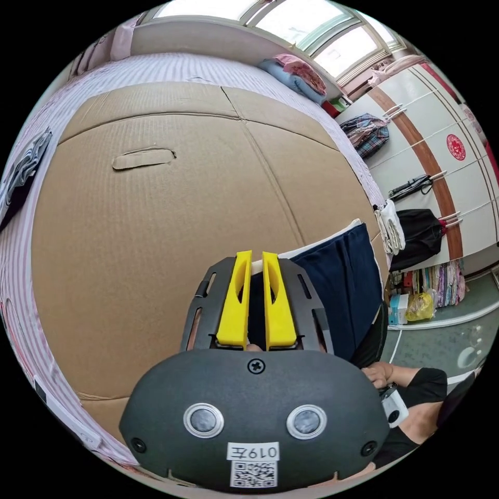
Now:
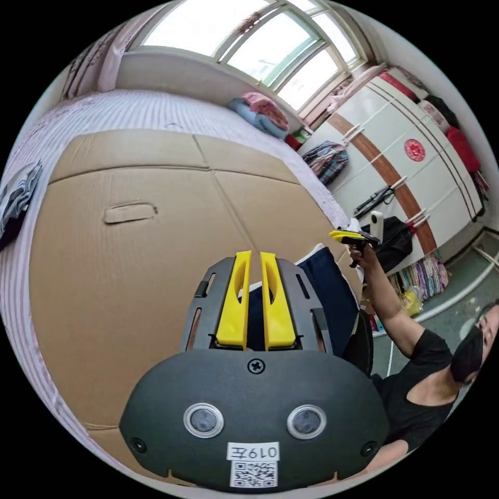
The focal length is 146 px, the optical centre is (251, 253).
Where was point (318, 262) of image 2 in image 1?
[355, 239]
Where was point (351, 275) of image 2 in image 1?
[381, 260]
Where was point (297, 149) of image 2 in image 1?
[335, 117]
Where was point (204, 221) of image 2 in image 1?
[231, 170]
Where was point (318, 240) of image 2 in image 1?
[356, 215]
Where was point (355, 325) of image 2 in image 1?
[375, 315]
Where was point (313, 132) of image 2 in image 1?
[352, 102]
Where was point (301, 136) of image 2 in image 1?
[339, 105]
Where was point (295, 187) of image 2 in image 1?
[333, 153]
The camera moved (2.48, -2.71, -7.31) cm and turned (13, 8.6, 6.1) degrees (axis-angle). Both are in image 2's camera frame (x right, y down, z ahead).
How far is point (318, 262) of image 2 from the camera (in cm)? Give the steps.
Match in image 1: (355, 239)
Lens distortion: too large to triangulate
Depth ≈ 69.0 cm
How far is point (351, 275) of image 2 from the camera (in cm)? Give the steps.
Match in image 1: (381, 260)
Lens distortion: too large to triangulate
Depth ≈ 97.4 cm
